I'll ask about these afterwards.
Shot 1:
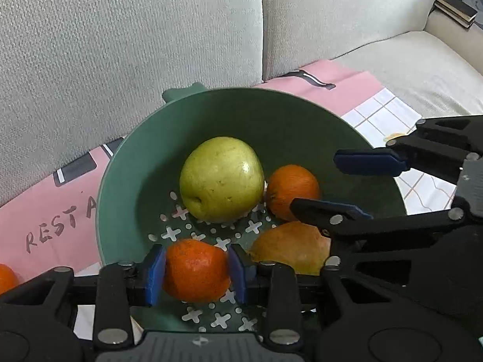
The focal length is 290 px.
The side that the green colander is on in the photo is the left.
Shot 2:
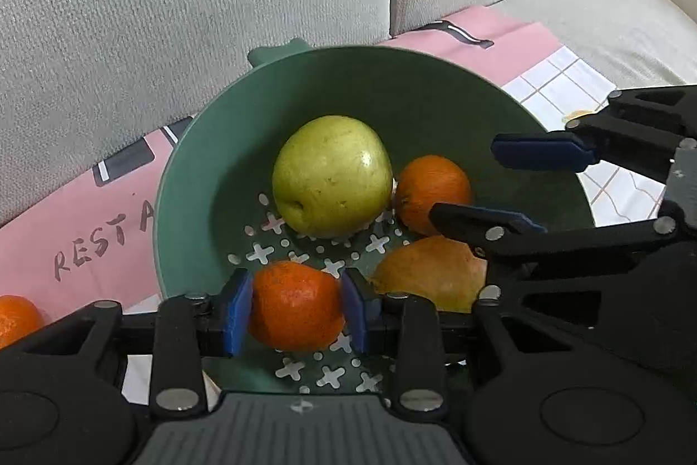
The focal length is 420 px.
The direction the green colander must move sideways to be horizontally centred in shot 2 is right.
